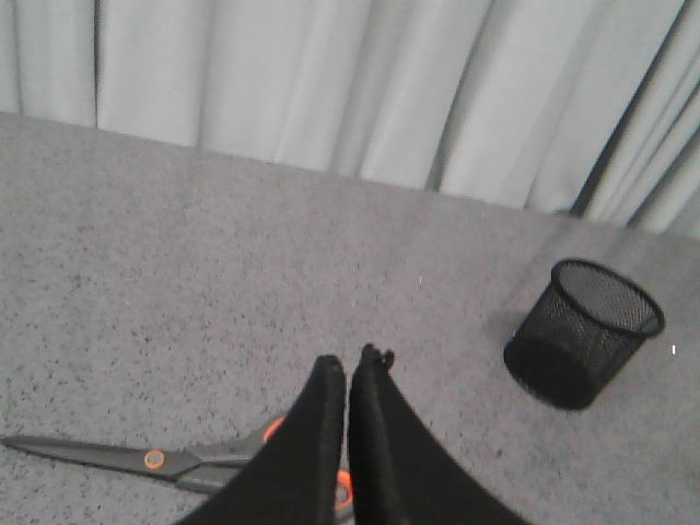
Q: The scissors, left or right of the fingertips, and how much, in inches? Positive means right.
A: -3.2
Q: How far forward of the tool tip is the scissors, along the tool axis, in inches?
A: 5.7
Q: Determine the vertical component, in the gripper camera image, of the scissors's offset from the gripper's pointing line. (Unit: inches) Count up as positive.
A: -6.2
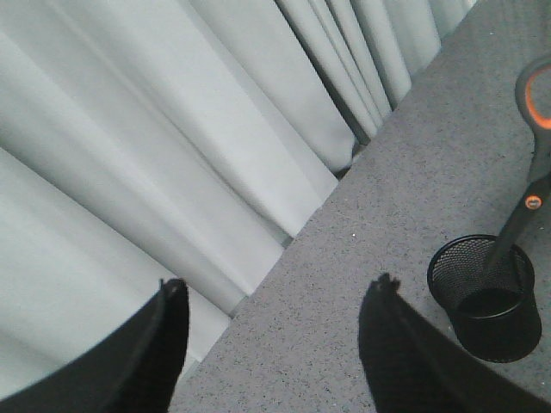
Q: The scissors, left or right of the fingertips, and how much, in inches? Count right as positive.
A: 8.2
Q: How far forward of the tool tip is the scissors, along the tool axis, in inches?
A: 8.5
